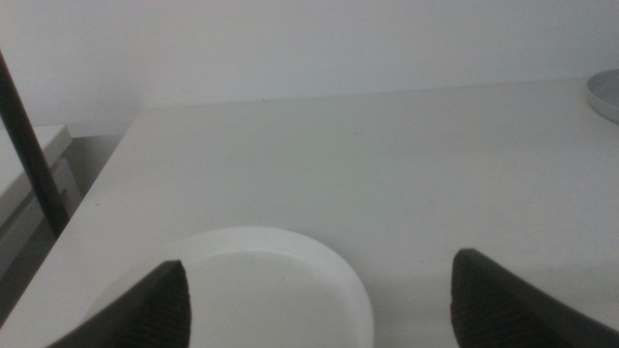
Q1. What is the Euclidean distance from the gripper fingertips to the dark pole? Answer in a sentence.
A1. The Euclidean distance from the gripper fingertips to the dark pole is 0.368 m.

